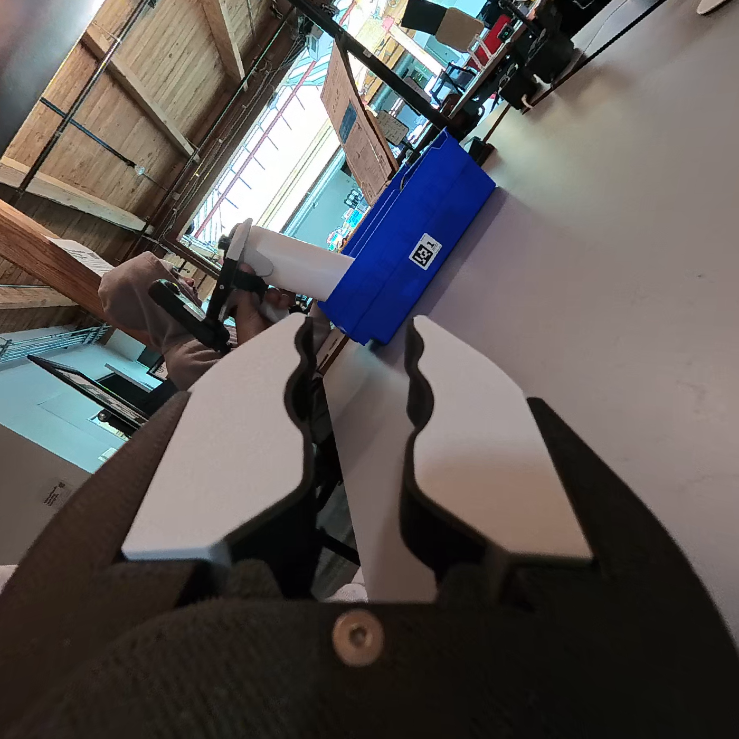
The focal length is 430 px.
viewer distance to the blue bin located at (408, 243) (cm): 55.0
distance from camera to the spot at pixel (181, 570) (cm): 6.2
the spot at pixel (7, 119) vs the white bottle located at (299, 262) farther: spot at pixel (7, 119)
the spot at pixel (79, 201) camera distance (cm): 405.7
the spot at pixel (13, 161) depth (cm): 316.4
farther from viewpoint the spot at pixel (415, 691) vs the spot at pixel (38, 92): spot at pixel (38, 92)
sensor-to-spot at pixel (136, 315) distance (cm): 79.2
